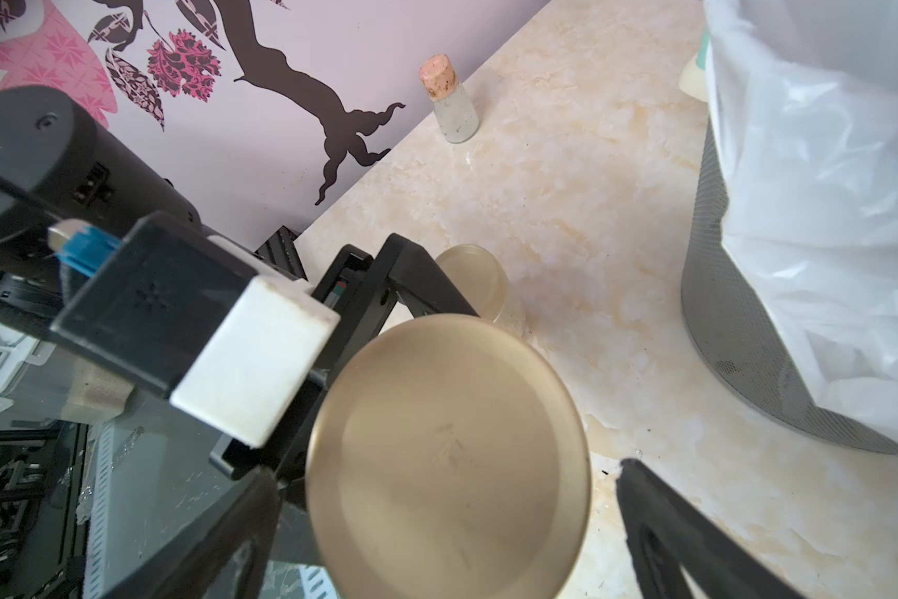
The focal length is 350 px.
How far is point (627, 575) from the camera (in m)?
0.286
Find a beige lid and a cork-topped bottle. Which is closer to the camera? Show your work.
Beige lid: at (451, 475), depth ~ 10.0 cm
Cork-topped bottle: at (457, 118), depth ~ 55.1 cm
Compare the depths: 10.0 < 55.1
Answer: beige lid
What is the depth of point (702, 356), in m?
0.326
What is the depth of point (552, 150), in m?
0.498
